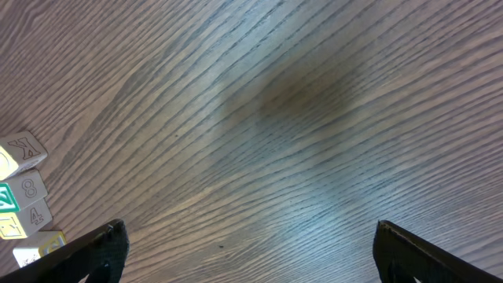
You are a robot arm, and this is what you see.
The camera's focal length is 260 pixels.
Is the yellow-faced cube at (23,222) inside a full-height crop that spans from the image's right edge to the gripper?
no
Rotating the picture 90 degrees counterclockwise, which would sit farther right, the yellow-faced cube at (23,222) or the cream cube at (23,152)?
the yellow-faced cube
Hit the cream cube at (23,152) sideways toward the farthest side edge of the frame. Which way is that, right or left?
right
